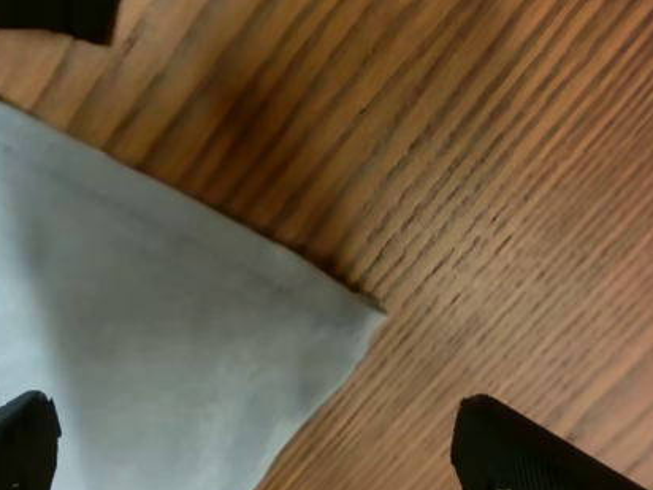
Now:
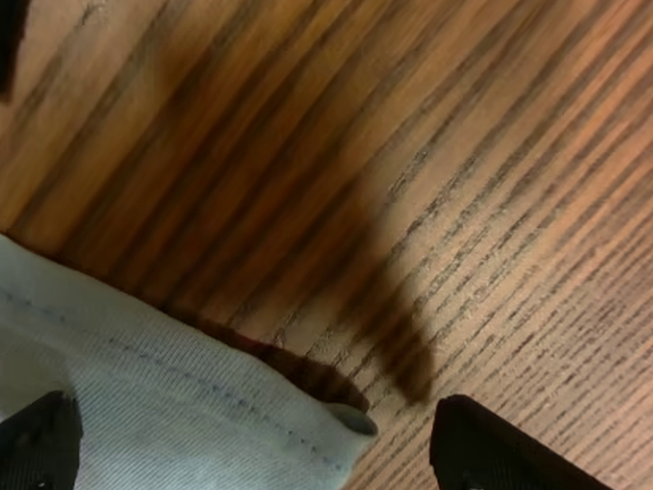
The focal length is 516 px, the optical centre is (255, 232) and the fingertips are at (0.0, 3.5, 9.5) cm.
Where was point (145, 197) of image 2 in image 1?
[208, 120]
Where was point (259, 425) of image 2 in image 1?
[292, 307]
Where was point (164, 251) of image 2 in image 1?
[222, 163]
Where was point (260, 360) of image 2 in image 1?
[296, 253]
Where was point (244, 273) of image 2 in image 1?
[284, 182]
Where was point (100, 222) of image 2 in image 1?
[173, 141]
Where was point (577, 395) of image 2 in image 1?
[549, 289]
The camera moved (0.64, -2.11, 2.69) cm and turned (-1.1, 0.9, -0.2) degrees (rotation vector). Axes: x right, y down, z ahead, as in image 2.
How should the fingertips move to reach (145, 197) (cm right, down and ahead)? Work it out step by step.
Same point in image 1: (208, 120)
Lens distortion: small
With the camera's turn undone = (208, 120) rotated by (1.1, -0.9, 0.2) degrees = (200, 109)
Parallax in y = 109 − 197 = -88 px
Pixels from centre = 109 − 232 = -123 px
Depth = (focal length × move down − pixels from centre × move ahead) / parallax = (516 × (-2.11) − (-123) × 2.69) / (-88) = (-1088.76 − (-330.87)) / (-88) = -757.89 / (-88) = 8.6 cm
Right of the camera = (x − centre x) × depth / focal length = (145 − 255) × 8.6 / 516 = -1.8 cm
Down from the camera = (y − centre y) × depth / focal length = (197 − 232) × 8.6 / 516 = -0.6 cm
From the fingertips = (right, down, depth) − fingertips = (-1.8, -0.6, 8.6) − (0.0, 3.5, 9.5) = (-1.8, -4.1, -0.9) cm
Between the fingers? no
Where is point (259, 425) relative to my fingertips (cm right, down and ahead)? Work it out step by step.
Same point in image 1: (292, 307)
Lens distortion: small
With the camera's turn undone = (292, 307) rotated by (1.1, -0.9, 0.2) degrees = (284, 297)
Parallax in y = 297 − 425 = -128 px
Pixels from centre = 297 − 232 = 65 px
Depth = (focal length × move down − pixels from centre × move ahead) / parallax = (516 × (-2.11) − 65 × 2.69) / (-128) = (-1088.76 − 174.85) / (-128) = -1263.61 / (-128) = 9.9 cm
Right of the camera = (x − centre x) × depth / focal length = (259 − 255) × 9.9 / 516 = 0.1 cm
Down from the camera = (y − centre y) × depth / focal length = (425 − 232) × 9.9 / 516 = 3.7 cm
From the fingertips = (right, down, depth) − fingertips = (0.1, 3.7, 9.9) − (0.0, 3.5, 9.5) = (0.1, 0.2, 0.4) cm
Between the fingers? yes
